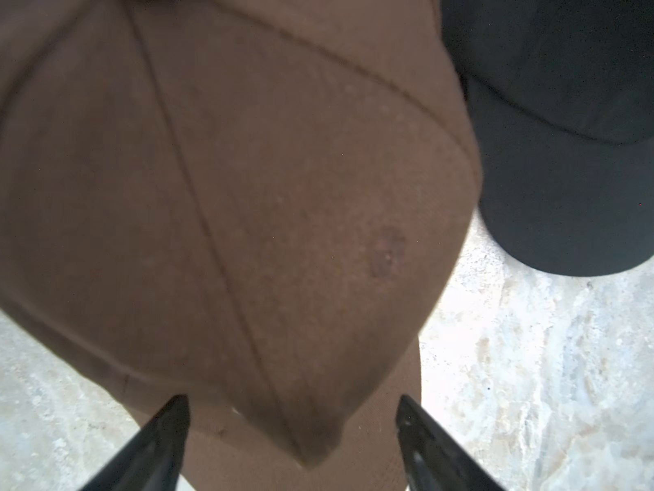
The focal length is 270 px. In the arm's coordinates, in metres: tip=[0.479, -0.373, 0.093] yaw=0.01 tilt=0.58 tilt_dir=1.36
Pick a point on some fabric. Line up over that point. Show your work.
Fabric: at (570, 68)
Where the gripper would land: (276, 350)
Offset right in the picture ≈ 0.155 m
Offset up in the picture ≈ 0.146 m
Picture right, in the arm's axes = (cos(yaw), sin(yaw)) = (cos(0.01), sin(0.01)) = (1.000, 0.010)
Picture up, in the arm's axes = (-sin(yaw), cos(yaw)) = (-0.010, 1.000)
Move = offset right × picture right + offset up × picture up = 0.155 × (1.000, 0.010) + 0.146 × (-0.010, 1.000) = (0.154, 0.148) m
New position = tip + move = (0.479, -0.373) + (0.154, 0.148) = (0.633, -0.225) m
Length of the move = √(0.154² + 0.148²) = 0.214 m
Lined up before the move (within 0.02 m)? 0.214 ≥ 0.02, so no
